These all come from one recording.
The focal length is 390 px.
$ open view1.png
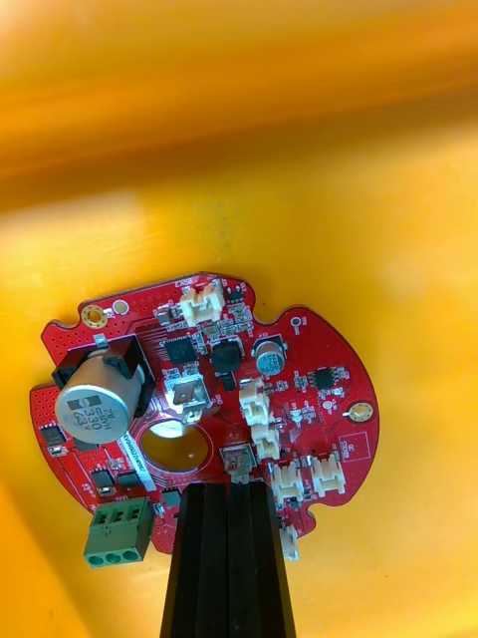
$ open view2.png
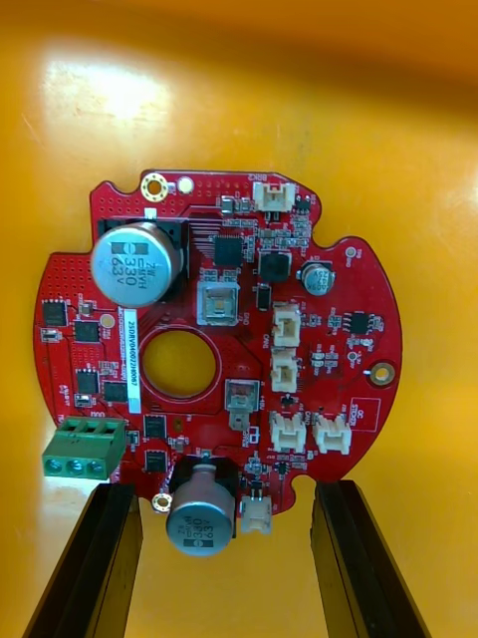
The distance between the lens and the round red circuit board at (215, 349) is 9.5 cm.
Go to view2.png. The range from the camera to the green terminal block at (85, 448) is 9.2 cm.
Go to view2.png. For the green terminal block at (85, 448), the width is 1.8 cm.
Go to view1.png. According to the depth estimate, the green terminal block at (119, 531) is 10.8 cm from the camera.
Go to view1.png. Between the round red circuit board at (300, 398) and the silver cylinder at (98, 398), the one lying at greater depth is the round red circuit board.
